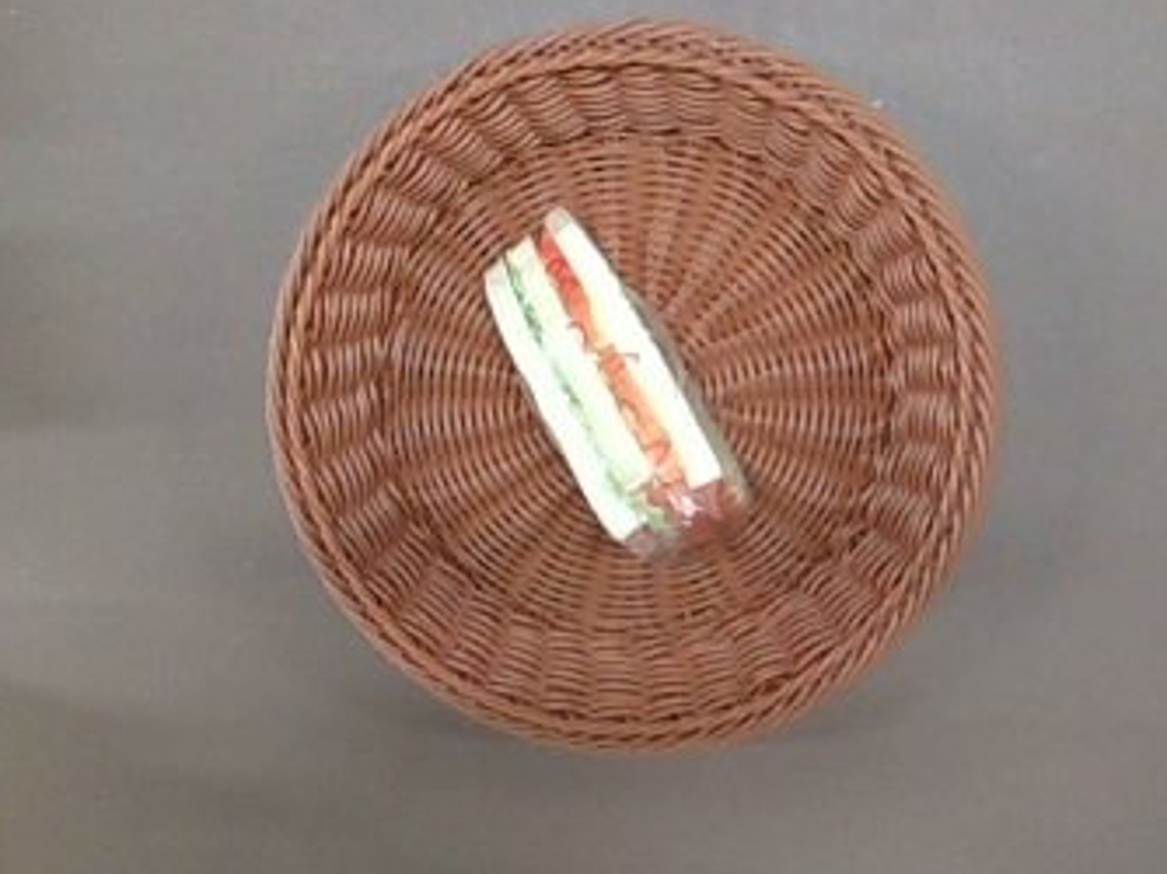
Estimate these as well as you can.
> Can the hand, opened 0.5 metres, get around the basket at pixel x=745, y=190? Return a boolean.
True
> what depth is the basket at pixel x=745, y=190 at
0.564 metres
